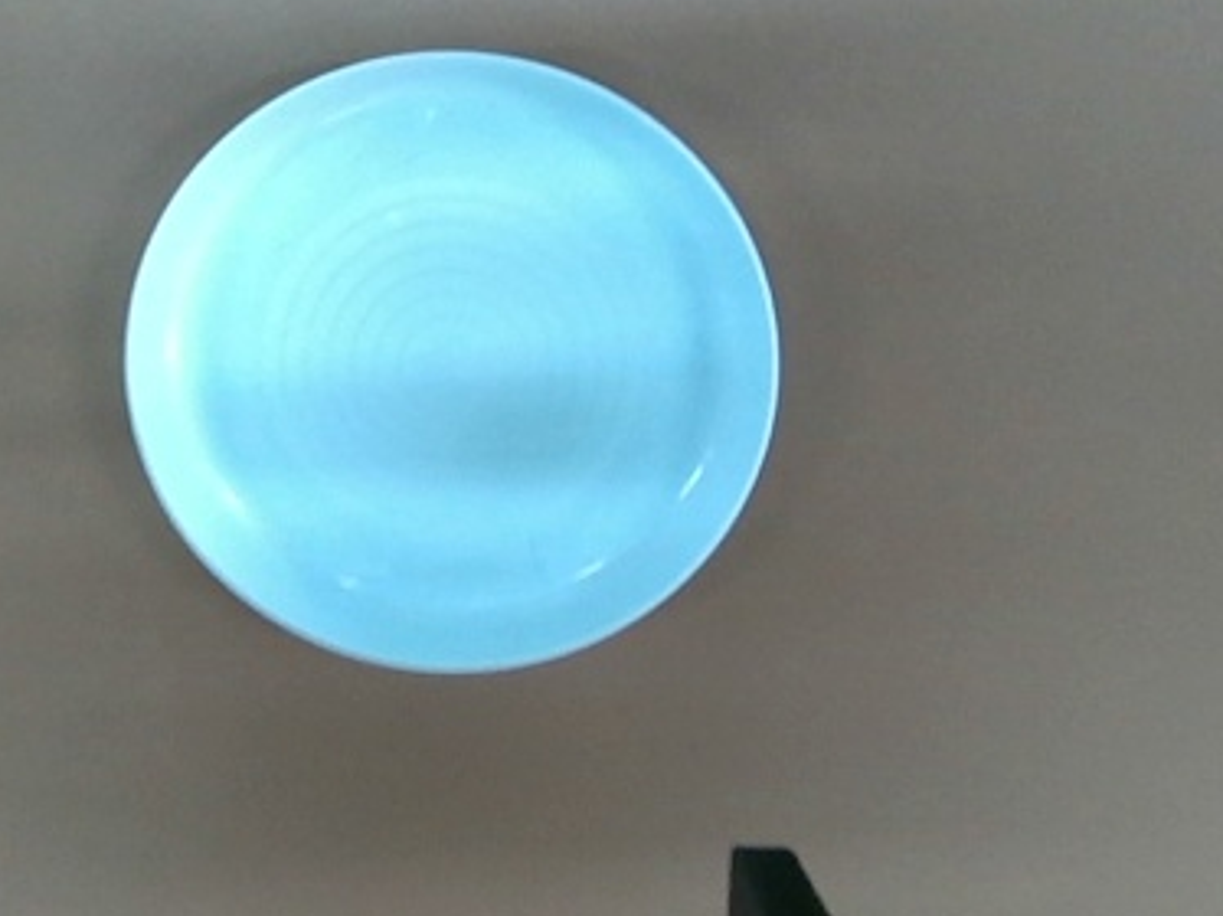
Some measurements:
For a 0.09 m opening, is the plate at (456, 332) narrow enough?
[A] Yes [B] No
B
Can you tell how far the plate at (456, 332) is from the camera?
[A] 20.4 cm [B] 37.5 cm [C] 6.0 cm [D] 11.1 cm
B
